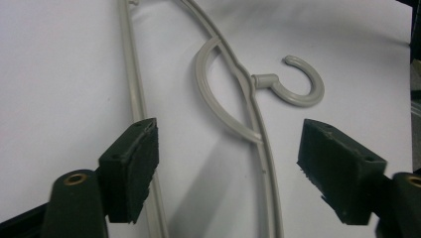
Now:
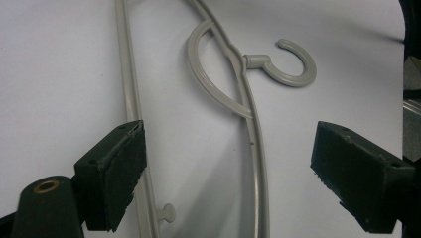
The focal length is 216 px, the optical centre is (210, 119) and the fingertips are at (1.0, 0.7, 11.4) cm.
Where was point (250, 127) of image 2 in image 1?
[261, 154]
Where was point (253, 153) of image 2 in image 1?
[266, 182]
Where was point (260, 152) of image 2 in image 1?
[273, 180]
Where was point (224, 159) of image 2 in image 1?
[236, 186]
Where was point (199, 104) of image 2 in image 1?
[208, 129]
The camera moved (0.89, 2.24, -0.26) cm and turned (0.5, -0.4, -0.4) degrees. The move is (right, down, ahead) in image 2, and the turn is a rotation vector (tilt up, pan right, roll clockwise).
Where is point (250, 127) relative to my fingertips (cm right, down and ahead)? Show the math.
In image 1: (261, 154)
Lens distortion: small
Without the rotation = (261, 154) rotated by (-0.5, 0.4, 0.4) degrees = (262, 156)
Parallax in y = 156 − 127 = 29 px
Pixels from centre = 156 − 119 = 37 px
Depth = (focal length × move down − pixels from centre × move ahead) / parallax = (216 × 2.24 − 37 × (-0.26)) / 29 = (483.84 − (-9.62)) / 29 = 493.46 / 29 = 17.0 cm
Right of the camera = (x − centre x) × depth / focal length = (250 − 210) × 17.0 / 216 = 3.1 cm
Down from the camera = (y − centre y) × depth / focal length = (127 − 119) × 17.0 / 216 = 0.6 cm
Offset = (right, down, depth) − fingertips = (3.1, 0.6, 17.0) − (1.0, 0.7, 11.4) = (2.1, -0.1, 5.6) cm
Is that point where the fingertips would close? no
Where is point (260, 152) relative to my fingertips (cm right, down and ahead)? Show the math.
In image 1: (273, 180)
Lens distortion: small
Without the rotation = (273, 180) rotated by (-0.5, 0.4, 0.4) degrees = (274, 183)
Parallax in y = 183 − 152 = 31 px
Pixels from centre = 183 − 119 = 64 px
Depth = (focal length × move down − pixels from centre × move ahead) / parallax = (216 × 2.24 − 64 × (-0.26)) / 31 = (483.84 − (-16.64)) / 31 = 500.48 / 31 = 16.1 cm
Right of the camera = (x − centre x) × depth / focal length = (260 − 210) × 16.1 / 216 = 3.7 cm
Down from the camera = (y − centre y) × depth / focal length = (152 − 119) × 16.1 / 216 = 2.5 cm
Offset = (right, down, depth) − fingertips = (3.7, 2.5, 16.1) − (1.0, 0.7, 11.4) = (2.7, 1.8, 4.7) cm
Is that point where the fingertips would close? no
